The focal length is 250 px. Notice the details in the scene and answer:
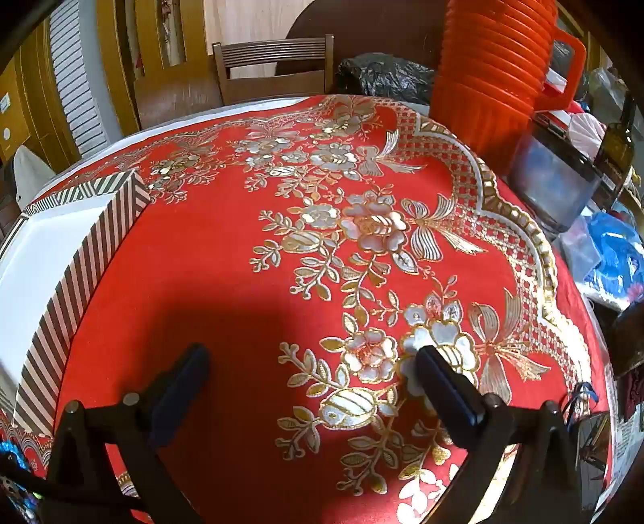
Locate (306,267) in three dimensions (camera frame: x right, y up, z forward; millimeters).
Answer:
(-3, 5, 146)

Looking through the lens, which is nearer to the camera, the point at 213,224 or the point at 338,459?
the point at 338,459

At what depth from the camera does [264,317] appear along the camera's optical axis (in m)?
0.127

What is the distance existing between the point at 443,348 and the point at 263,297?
0.336 feet

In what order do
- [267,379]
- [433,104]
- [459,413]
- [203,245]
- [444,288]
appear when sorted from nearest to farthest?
[459,413]
[267,379]
[444,288]
[203,245]
[433,104]

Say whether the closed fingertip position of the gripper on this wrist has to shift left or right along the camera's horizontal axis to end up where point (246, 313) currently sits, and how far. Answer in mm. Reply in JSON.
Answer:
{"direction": "left", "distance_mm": 36}

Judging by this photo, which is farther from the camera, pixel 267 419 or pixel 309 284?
pixel 309 284

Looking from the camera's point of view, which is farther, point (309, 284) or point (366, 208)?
point (366, 208)

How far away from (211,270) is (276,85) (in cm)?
76.6

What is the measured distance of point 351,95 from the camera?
0.283 meters

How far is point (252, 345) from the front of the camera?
11.7cm

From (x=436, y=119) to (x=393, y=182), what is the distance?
0.357 ft

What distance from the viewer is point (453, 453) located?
80 millimetres

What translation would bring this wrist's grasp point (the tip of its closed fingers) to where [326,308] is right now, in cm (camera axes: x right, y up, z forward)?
(0.7, 1.9, 0.0)

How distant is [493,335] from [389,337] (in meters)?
0.070

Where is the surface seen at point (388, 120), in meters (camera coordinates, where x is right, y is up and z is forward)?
(0.089, 0.176, 0.231)

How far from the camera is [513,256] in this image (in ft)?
0.479

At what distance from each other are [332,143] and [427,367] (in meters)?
0.248

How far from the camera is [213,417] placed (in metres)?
0.094

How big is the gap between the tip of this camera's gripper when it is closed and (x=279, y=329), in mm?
21

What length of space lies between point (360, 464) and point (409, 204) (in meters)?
0.183

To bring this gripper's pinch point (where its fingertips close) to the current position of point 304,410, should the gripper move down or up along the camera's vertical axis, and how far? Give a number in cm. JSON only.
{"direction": "down", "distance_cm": 2.4}

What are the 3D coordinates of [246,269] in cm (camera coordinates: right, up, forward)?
(-3.9, 0.3, 14.5)

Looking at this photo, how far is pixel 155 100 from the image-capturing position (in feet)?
1.929

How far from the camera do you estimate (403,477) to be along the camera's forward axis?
77 millimetres

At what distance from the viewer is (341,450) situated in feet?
0.286

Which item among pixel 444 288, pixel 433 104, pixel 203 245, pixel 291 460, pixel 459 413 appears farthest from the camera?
pixel 433 104
